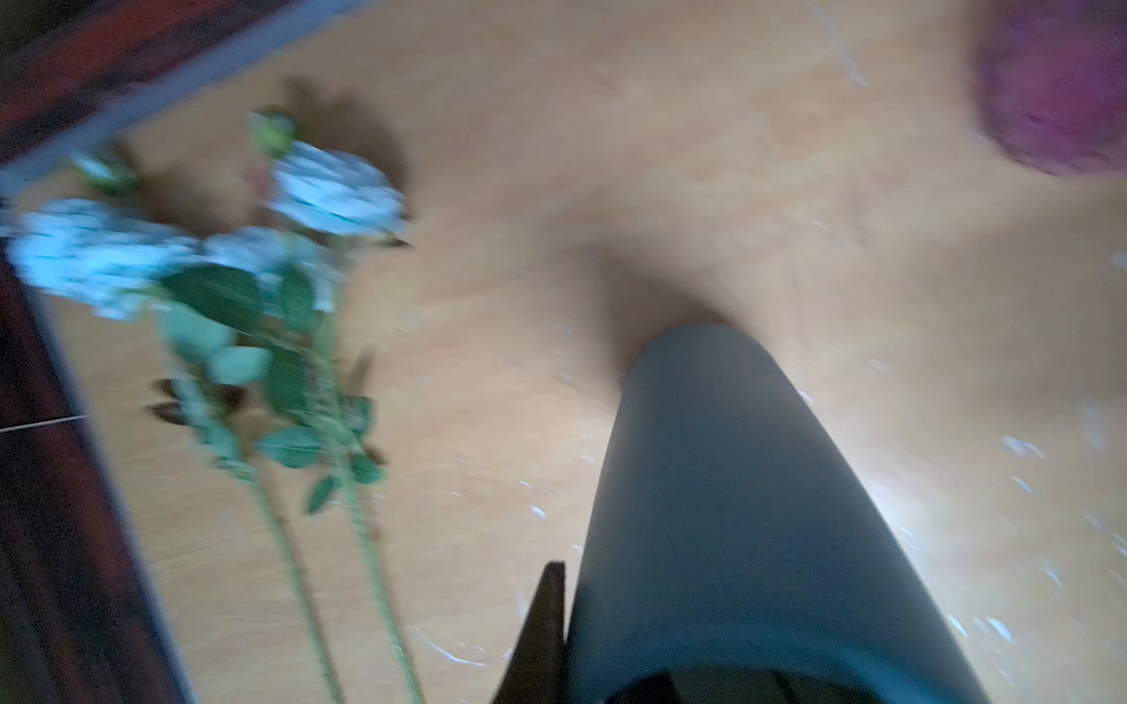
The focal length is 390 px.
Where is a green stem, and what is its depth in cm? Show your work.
Pixel: (323, 355)
Opposite edges: (317, 335), (393, 653)
Apparent size = √((393 - 317)² + (653 - 335)²) = 327 px
True size ≈ 24.3 cm
Depth = focal length · true size / apparent size = 390 · 24.3 / 327 = 29.0 cm
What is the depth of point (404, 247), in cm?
27.8
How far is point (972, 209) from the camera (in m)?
0.233
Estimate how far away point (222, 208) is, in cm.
29.3
